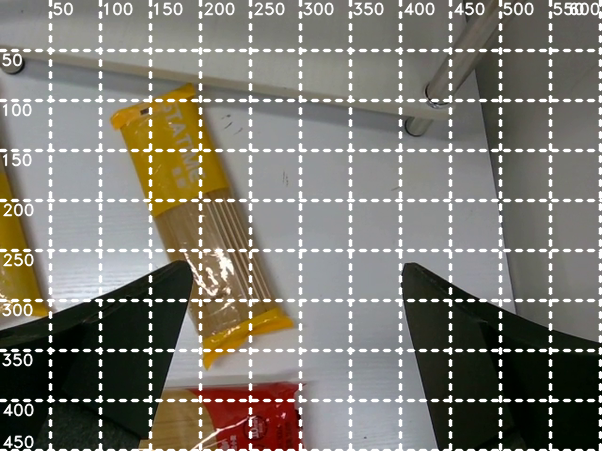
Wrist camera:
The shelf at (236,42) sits 0.36m from the camera.
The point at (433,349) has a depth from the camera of 0.11m.
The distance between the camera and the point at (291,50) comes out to 0.36m.
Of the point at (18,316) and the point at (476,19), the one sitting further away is the point at (18,316).
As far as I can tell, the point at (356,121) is 0.42m from the camera.
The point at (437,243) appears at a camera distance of 0.39m.
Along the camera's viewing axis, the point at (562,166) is 0.35m out.
